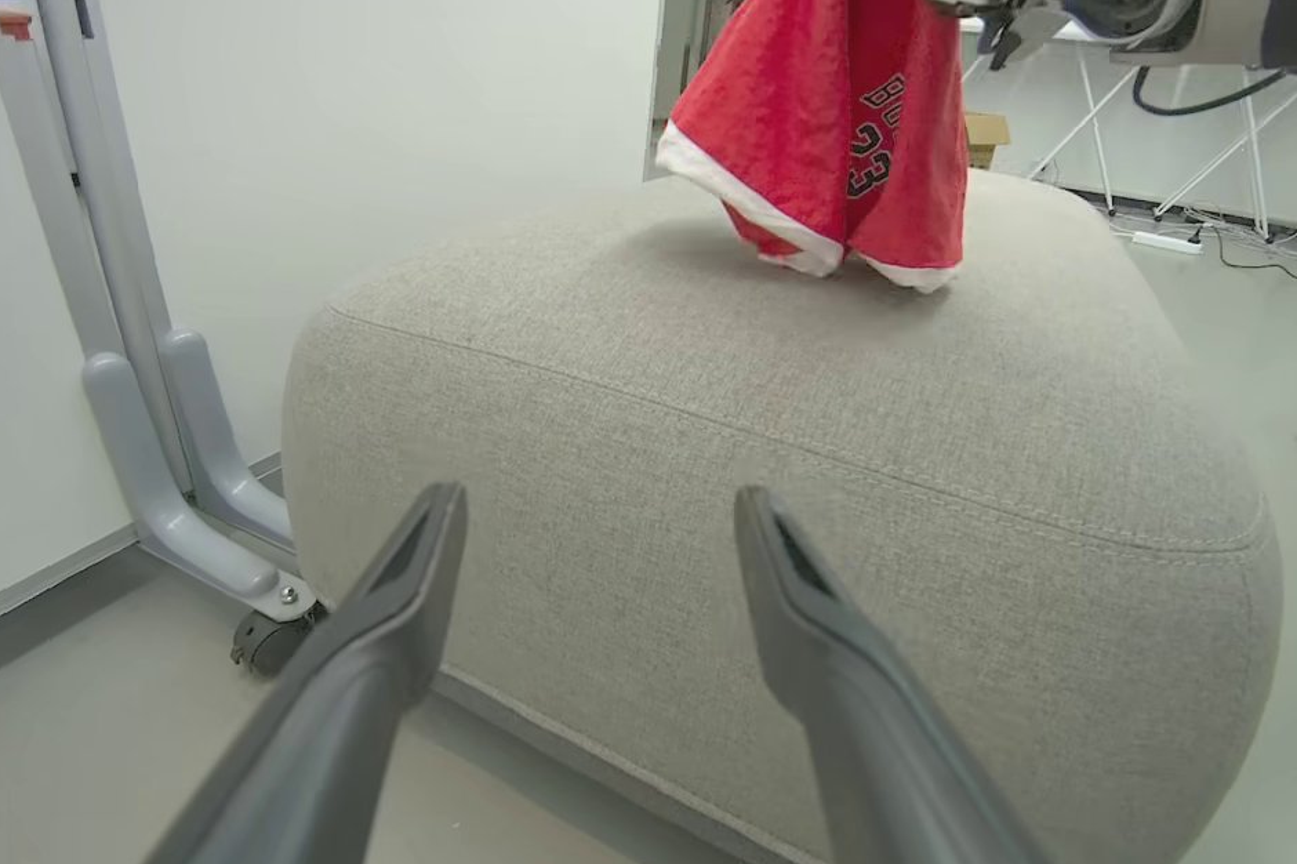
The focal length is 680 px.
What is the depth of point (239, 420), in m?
0.681
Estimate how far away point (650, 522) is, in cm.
31.9
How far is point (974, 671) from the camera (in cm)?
27.0
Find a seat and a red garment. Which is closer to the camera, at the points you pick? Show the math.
Seat: at (799, 410), depth ≈ 30.7 cm
Red garment: at (828, 131), depth ≈ 34.1 cm
Compare the depths: 30.7 < 34.1
Closer: seat
